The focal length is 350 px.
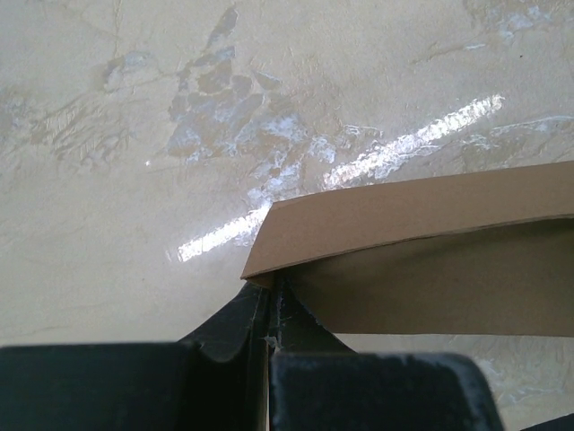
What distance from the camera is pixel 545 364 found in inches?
8.24

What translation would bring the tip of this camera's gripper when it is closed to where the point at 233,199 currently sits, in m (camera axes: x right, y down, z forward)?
(-0.034, -0.038, 0.103)

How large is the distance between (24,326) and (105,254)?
0.326 ft

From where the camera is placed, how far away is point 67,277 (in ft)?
0.92

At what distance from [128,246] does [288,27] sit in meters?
0.20

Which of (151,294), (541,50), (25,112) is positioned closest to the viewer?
(541,50)

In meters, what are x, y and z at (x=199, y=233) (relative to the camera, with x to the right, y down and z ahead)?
(-0.068, 0.011, 0.257)

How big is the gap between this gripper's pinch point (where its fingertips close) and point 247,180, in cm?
11.6

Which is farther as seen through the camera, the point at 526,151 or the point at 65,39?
the point at 65,39

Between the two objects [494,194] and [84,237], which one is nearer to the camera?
[494,194]

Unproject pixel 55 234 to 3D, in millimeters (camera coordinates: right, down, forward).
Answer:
(-194, 13, 283)

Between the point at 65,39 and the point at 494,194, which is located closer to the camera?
the point at 494,194

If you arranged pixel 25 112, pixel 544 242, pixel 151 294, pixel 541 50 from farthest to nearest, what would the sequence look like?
1. pixel 25 112
2. pixel 151 294
3. pixel 541 50
4. pixel 544 242

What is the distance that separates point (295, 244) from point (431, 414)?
0.281 feet

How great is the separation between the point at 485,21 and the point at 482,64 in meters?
0.03

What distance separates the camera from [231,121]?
25.2cm

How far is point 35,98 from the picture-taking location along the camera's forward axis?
288mm

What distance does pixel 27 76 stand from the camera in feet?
0.95

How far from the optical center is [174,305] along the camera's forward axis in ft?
0.85

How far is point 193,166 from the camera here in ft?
0.85

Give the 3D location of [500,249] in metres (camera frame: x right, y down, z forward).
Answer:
(0.082, 0.012, 0.136)

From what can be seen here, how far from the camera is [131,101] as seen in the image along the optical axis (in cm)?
26.9

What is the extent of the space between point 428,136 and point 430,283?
12.0cm

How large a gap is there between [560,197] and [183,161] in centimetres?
22.8

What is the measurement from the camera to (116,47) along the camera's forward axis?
0.894 feet

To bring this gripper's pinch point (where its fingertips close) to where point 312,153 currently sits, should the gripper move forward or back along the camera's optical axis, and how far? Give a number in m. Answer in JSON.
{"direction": "forward", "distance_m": 0.092}

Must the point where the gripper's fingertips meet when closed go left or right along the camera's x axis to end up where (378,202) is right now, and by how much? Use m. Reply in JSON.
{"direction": "right", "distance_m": 0.038}
